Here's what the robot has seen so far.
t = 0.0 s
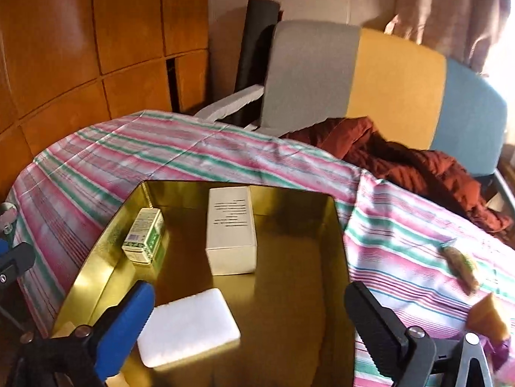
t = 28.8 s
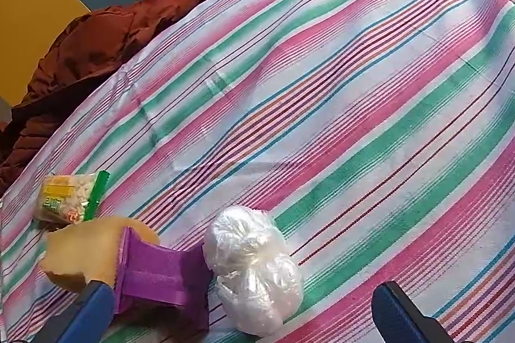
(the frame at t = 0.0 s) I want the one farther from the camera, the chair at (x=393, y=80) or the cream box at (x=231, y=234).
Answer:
chair
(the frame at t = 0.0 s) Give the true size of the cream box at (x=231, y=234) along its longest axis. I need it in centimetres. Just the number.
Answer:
11
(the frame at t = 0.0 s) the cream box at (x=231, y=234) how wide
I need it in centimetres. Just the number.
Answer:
5
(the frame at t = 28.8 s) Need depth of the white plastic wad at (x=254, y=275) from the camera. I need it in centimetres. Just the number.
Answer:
15
